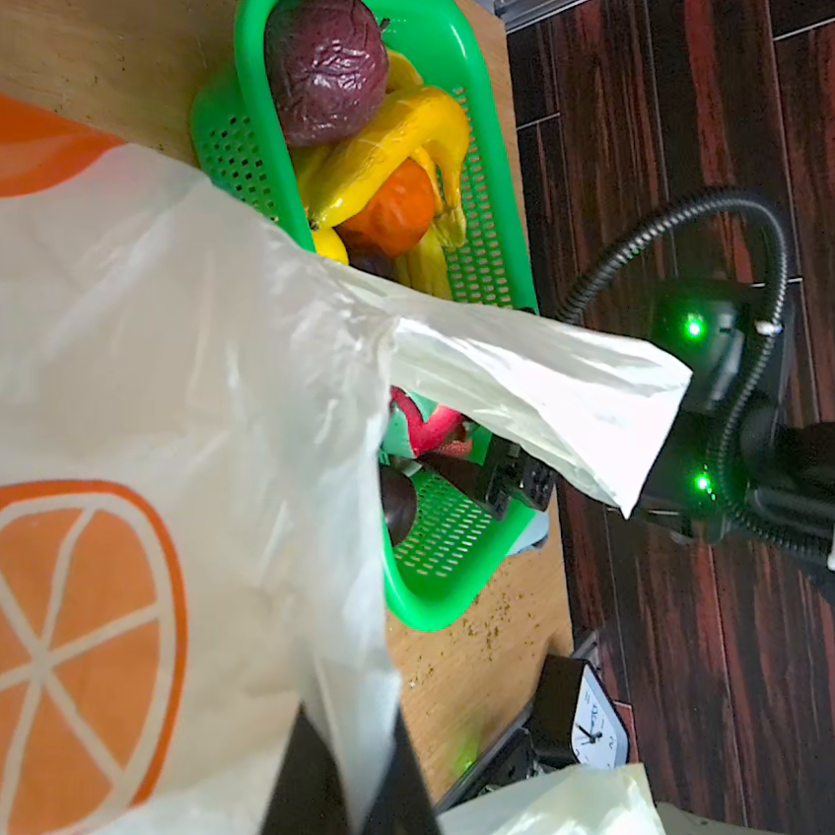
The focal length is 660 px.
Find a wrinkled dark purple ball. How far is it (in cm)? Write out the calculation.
Position in the image: (323, 47)
Edges: (268, 79), (385, 50)
Size in the image = sqrt((385 - 268)^2 + (79 - 50)^2) = 121 px
True size ≈ 6.5 cm
Distance from the camera = focal length * true size / size in the image = 660 * 6.5 / 121 = 35.5 cm
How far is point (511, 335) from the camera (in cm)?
19.8
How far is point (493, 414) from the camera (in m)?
0.21
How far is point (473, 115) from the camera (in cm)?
51.3
